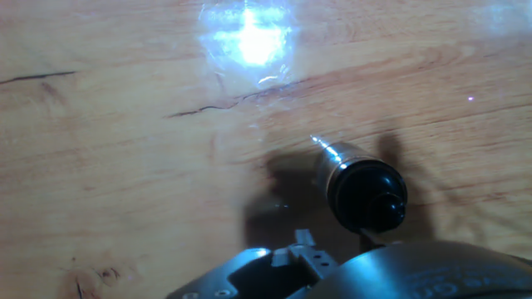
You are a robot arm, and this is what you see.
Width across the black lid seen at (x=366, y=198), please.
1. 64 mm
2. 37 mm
1. 64 mm
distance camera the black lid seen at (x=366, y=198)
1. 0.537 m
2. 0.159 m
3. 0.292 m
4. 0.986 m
3. 0.292 m
